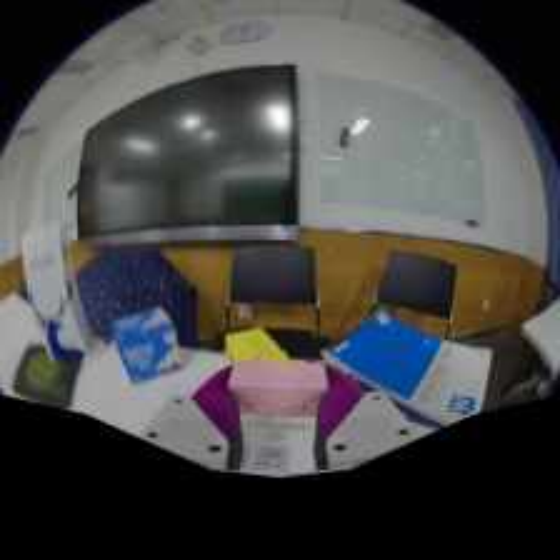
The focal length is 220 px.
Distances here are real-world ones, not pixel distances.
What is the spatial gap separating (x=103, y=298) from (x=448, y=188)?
2.23 meters

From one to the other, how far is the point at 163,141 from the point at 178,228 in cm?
60.5

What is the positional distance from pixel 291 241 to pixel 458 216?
1323 millimetres

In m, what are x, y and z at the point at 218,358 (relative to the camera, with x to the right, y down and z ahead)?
(-0.117, 0.151, 0.384)

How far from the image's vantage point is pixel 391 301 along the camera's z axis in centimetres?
109.0

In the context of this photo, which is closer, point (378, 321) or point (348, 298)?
point (378, 321)

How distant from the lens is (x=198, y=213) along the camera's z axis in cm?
119.4

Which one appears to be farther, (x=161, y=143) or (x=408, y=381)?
(x=161, y=143)

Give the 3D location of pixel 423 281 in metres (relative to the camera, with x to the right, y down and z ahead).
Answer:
(0.763, 0.011, 0.984)

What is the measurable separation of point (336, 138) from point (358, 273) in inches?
34.43

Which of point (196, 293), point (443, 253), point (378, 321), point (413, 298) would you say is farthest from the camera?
point (443, 253)

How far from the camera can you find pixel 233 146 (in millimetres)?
1047

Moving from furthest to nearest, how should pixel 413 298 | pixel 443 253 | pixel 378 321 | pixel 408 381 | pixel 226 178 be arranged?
pixel 443 253
pixel 226 178
pixel 413 298
pixel 378 321
pixel 408 381

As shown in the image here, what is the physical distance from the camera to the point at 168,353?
12.58 inches

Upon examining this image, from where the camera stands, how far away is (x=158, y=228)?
1.23m

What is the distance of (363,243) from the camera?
129.2cm

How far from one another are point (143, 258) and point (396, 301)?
4.687ft

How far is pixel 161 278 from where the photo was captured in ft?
3.44

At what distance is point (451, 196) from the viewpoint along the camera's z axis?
1135 mm

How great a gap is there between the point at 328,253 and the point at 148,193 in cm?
122.9

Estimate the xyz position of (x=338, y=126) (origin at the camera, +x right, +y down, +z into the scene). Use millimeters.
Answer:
(360, -941, 1067)

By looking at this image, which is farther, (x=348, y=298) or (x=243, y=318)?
(x=243, y=318)

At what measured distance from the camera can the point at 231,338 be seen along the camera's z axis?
386 mm
